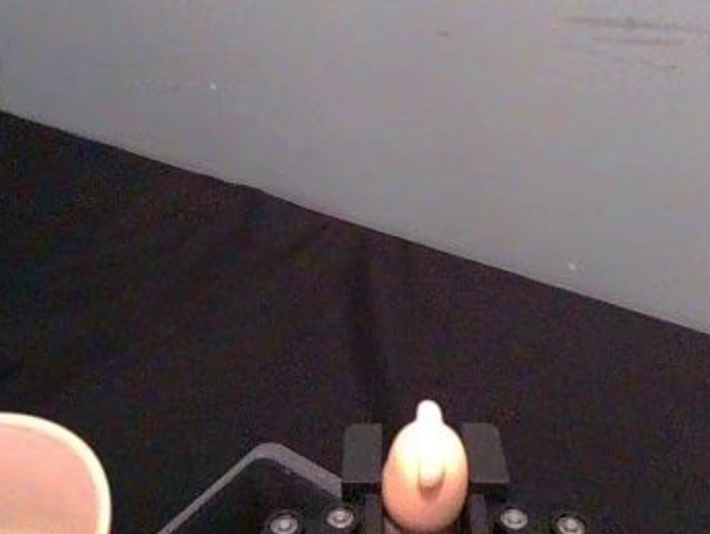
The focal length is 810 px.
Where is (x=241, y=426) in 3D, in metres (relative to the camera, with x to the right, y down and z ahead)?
(-0.056, 0.078, 0.410)

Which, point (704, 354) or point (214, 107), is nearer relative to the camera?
point (704, 354)

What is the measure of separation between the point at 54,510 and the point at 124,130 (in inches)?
17.20

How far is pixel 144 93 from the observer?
64.9cm

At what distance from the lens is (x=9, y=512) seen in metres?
0.326

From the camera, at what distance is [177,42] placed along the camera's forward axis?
0.594 metres

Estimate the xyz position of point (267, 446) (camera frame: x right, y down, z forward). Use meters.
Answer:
(-0.022, 0.045, 0.211)

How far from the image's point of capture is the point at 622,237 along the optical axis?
1.450 feet

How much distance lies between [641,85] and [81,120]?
1.693 feet

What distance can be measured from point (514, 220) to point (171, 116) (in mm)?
304

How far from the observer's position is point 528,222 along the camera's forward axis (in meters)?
0.478

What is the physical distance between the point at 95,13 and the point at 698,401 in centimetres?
52.4

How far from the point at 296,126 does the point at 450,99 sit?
0.434 feet

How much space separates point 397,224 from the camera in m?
0.544

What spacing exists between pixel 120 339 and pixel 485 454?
36.4 cm

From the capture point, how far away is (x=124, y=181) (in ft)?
2.092

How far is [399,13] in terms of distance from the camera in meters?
0.461

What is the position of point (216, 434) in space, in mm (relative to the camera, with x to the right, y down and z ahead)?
(-67, 81, 406)

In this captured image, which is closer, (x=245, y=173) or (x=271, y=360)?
(x=271, y=360)

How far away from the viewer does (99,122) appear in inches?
27.91

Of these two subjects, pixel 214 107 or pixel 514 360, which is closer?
pixel 514 360
